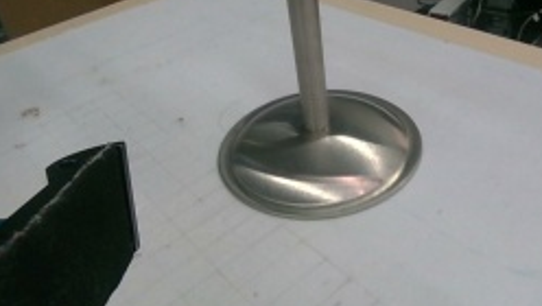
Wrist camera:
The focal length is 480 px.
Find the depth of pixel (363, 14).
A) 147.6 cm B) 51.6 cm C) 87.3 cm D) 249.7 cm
B
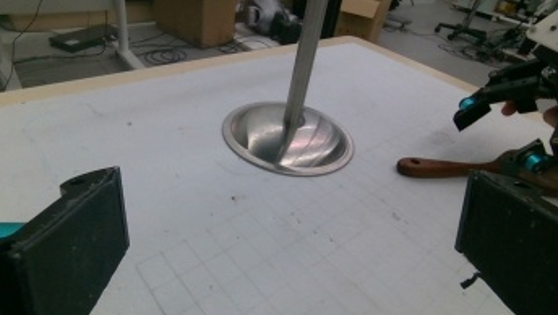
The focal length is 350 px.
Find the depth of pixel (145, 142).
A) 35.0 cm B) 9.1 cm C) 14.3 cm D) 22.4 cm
A
